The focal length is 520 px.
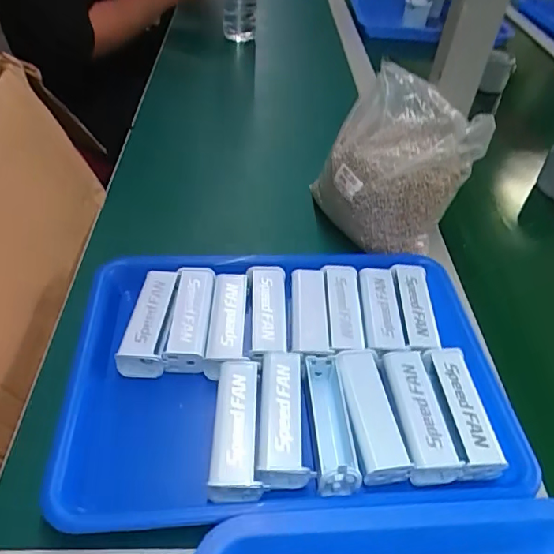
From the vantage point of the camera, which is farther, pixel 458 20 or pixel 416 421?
pixel 458 20

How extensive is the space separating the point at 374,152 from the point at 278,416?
0.932 feet

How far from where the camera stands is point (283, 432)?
1.207 ft

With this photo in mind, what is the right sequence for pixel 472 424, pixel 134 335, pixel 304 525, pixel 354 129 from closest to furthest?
pixel 304 525
pixel 472 424
pixel 134 335
pixel 354 129

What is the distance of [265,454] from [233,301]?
0.489 ft

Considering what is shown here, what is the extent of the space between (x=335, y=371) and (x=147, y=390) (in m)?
0.156

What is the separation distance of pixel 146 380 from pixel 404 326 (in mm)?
224

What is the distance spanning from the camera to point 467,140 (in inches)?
18.85

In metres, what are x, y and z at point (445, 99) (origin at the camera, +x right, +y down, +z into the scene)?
(0.171, -0.181, 0.525)

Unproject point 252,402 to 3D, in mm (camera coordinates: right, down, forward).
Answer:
(-18, 93, 383)

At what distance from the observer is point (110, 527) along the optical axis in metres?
0.315

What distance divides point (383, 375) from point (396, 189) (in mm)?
184

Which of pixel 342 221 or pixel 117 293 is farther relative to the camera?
pixel 342 221

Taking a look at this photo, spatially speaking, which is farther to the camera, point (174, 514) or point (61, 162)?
point (61, 162)

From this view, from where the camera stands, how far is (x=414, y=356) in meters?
0.425

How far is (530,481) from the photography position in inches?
13.85

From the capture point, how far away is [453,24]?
50.6 centimetres

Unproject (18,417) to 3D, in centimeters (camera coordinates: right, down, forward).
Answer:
(-20.6, 11.2, 41.2)

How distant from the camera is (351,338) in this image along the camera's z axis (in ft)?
1.423

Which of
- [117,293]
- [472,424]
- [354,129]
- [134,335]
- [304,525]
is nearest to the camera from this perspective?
[304,525]

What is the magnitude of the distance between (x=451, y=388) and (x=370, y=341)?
0.073 meters

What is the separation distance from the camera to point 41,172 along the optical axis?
0.592 m

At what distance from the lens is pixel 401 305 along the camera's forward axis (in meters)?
0.473
